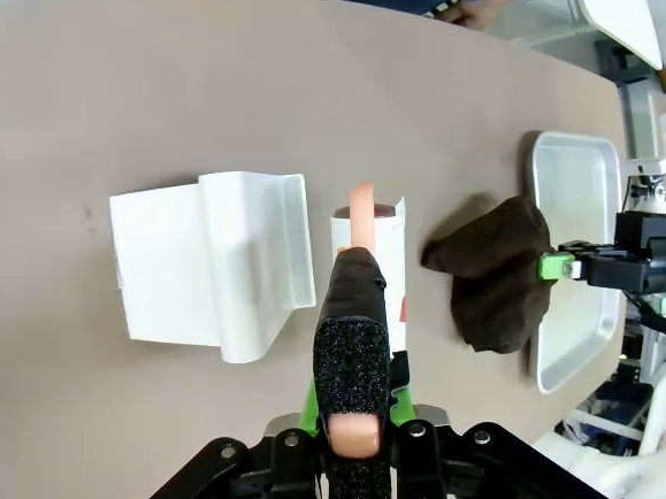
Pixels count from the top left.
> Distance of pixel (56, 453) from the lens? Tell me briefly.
It's 246 millimetres away.
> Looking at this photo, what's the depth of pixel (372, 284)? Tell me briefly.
Roughly 129 millimetres from the viewpoint.
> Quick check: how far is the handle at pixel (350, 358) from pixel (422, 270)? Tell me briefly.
roughly 325 millimetres
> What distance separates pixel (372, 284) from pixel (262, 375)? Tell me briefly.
Just about 234 millimetres.
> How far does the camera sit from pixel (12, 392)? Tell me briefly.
Approximately 228 millimetres.
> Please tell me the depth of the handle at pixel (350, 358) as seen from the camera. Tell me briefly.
The handle at pixel (350, 358) sits about 97 millimetres away.
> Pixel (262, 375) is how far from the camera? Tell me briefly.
I'd say 332 millimetres.
